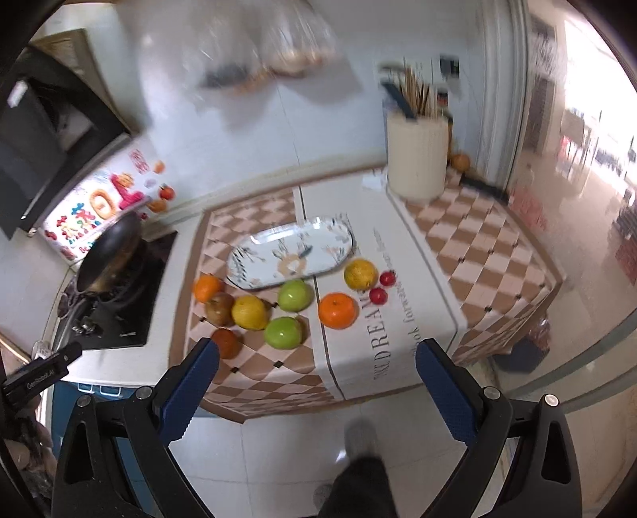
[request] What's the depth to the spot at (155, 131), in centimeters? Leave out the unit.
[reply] 51.1
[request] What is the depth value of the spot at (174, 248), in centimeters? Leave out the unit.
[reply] 66.2
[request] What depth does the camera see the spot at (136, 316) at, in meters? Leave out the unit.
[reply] 0.520
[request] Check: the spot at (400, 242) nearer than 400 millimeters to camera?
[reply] No
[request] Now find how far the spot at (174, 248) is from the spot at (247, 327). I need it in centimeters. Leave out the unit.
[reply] 42.7
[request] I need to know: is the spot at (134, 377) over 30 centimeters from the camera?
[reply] Yes
